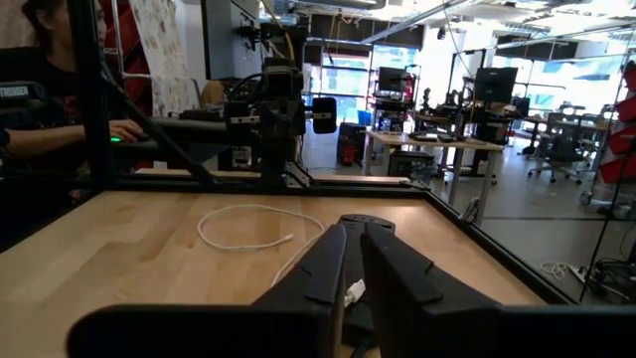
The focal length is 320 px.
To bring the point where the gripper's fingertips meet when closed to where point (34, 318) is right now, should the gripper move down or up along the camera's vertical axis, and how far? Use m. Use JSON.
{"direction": "down", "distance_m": 0.121}

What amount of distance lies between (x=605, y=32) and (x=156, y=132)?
648.3 cm

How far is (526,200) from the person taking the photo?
3.85 m

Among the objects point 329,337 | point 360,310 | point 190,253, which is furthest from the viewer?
point 190,253

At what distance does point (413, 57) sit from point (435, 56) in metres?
0.35

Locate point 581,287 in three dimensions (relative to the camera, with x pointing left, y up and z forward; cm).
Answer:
(-180.4, -74.6, 220.4)

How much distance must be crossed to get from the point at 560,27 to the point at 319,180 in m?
6.07

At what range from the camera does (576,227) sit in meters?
3.19

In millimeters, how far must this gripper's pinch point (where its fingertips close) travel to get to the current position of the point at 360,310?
282

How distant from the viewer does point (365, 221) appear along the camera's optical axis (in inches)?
22.26

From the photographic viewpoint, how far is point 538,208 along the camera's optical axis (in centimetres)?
362.4

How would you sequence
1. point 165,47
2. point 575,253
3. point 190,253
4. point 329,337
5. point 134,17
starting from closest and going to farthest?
point 329,337 < point 190,253 < point 134,17 < point 165,47 < point 575,253

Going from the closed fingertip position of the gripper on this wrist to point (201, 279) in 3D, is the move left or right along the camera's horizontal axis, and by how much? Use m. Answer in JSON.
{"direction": "left", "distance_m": 0.162}

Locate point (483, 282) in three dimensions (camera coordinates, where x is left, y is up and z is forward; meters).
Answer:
(-0.225, -0.143, 0.445)

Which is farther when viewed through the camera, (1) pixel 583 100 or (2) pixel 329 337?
(1) pixel 583 100

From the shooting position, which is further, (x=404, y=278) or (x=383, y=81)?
(x=383, y=81)

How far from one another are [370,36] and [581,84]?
331.7 centimetres

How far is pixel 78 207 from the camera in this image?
583 mm

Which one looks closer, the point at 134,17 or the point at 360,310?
the point at 360,310

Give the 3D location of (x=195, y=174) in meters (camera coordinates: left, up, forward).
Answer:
(0.269, 0.012, 0.684)

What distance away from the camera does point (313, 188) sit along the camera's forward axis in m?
0.72

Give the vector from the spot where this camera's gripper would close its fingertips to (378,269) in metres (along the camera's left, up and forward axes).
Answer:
(-0.004, -0.004, -0.028)

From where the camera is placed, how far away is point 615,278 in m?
2.18

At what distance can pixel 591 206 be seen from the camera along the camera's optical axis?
3.79 meters

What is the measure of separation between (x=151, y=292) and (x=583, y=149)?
586.2cm

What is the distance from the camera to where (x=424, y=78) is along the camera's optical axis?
532.8 centimetres

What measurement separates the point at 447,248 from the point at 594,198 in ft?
15.15
